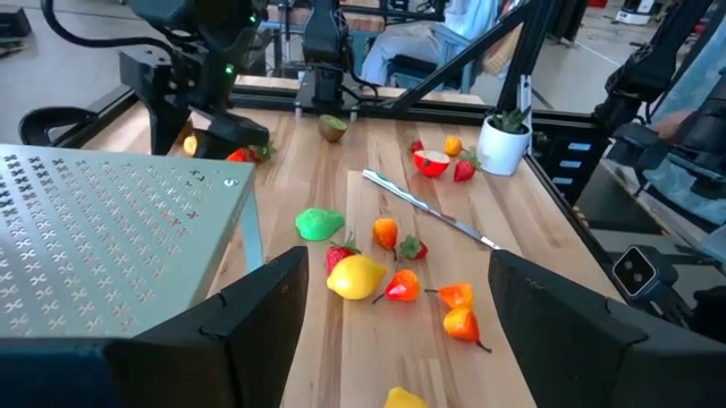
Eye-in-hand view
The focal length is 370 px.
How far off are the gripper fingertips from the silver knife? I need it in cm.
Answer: 44.8
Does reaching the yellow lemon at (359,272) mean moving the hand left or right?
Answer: left
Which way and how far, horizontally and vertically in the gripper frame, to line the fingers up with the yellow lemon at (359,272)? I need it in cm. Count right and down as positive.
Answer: -1.7, 12.8
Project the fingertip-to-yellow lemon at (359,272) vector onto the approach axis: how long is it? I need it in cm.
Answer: 21.9
